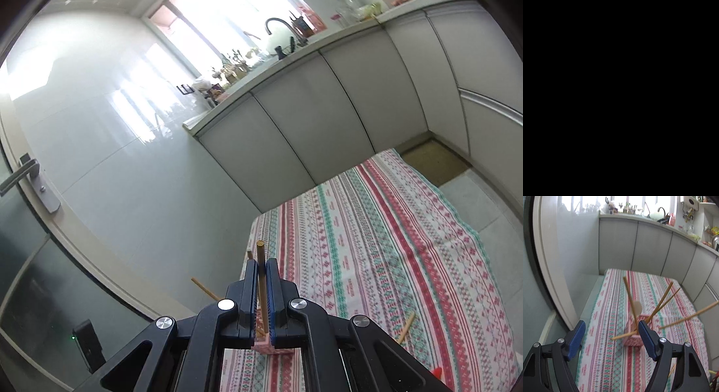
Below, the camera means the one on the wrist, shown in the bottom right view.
Question: In three-dimensional space, how far apart are the pale spoon at column 637, row 308 and the striped cloth at column 612, row 304?
Options: 19.3 cm | 12.8 cm
Answer: 19.3 cm

Question: Which one is deeper in the image, the point at column 668, row 283 or the basket at column 633, row 335?
Options: the basket at column 633, row 335 | the point at column 668, row 283
Answer: the point at column 668, row 283

Question: Has the striped cloth at column 612, row 304 got more than 93 cm of space between it and the camera?
Options: Yes | No
Answer: No

Question: Tell me which of the pale spoon at column 637, row 308 and the point at column 592, row 254 is more distant from the lens.
Options: the point at column 592, row 254 | the pale spoon at column 637, row 308
Answer: the point at column 592, row 254

Question: Not the pixel distance, the real one: how far is the basket at column 633, row 335 from the point at column 668, row 283?
Options: 14.8 cm | 29.2 cm | 57.5 cm
Answer: 57.5 cm

Question: Depth check: which is nearer the camera, the point at column 617, row 334 or the point at column 595, row 361?
Options: the point at column 595, row 361 | the point at column 617, row 334
Answer: the point at column 595, row 361

